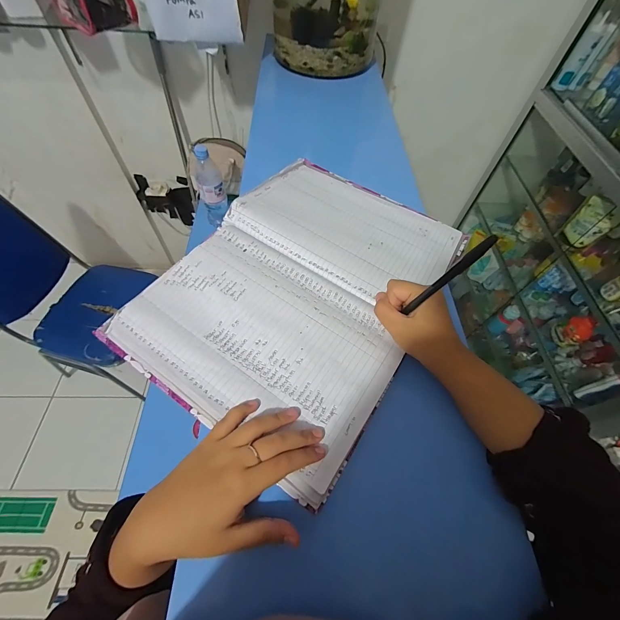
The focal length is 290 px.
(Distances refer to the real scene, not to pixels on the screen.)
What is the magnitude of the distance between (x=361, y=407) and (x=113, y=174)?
1595mm

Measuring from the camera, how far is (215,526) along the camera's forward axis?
223 mm

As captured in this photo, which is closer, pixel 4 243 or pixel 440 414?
pixel 440 414

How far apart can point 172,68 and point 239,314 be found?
1041mm

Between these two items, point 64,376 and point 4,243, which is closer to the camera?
point 4,243

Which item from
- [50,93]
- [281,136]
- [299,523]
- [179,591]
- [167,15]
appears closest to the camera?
[179,591]

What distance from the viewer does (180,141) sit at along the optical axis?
1089mm

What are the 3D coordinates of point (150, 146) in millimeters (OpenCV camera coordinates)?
(-630, -646, 1161)

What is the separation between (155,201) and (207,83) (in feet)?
1.87

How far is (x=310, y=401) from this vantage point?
0.29 metres

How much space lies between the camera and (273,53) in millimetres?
761

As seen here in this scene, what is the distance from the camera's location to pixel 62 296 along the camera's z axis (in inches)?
44.83

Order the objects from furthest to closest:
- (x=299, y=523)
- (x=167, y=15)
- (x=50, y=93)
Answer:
1. (x=50, y=93)
2. (x=167, y=15)
3. (x=299, y=523)

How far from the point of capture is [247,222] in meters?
0.41

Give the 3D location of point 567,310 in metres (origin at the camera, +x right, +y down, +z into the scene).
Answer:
(1.008, 0.002, 1.152)

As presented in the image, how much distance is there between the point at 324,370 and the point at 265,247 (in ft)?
0.60

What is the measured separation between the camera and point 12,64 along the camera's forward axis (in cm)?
93.5

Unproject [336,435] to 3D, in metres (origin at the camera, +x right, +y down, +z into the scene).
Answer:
(0.025, 0.119, 0.280)

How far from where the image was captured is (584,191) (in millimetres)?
1014

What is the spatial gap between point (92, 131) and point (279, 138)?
858 mm

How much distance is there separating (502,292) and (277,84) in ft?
4.17

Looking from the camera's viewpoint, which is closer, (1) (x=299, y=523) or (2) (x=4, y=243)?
(1) (x=299, y=523)

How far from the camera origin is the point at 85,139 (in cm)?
122.8
